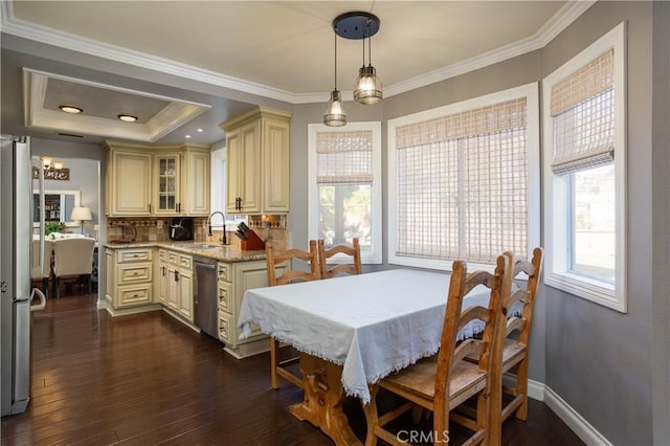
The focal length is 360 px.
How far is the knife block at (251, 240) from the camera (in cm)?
383.0
